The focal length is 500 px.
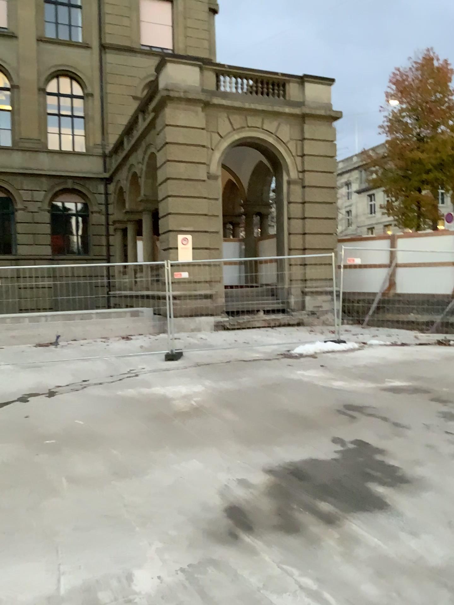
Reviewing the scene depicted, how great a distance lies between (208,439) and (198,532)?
1731 millimetres

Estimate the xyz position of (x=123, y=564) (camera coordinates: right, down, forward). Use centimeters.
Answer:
(-56, 146, 272)

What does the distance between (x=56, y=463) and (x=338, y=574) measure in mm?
2671

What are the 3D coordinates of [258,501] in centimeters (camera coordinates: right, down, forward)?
(22, 140, 343)

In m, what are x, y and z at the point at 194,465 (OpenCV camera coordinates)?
(-0.26, 1.40, 4.13)

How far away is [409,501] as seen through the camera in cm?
333

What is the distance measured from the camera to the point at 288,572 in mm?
2600

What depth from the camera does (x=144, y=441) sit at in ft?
15.6

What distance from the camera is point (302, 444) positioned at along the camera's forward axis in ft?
14.9

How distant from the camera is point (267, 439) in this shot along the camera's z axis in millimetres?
4707

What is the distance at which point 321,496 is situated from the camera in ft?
11.3

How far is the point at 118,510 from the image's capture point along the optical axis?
11.1 ft

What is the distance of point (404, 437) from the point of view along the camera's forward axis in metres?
4.59

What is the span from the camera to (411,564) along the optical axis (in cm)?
261
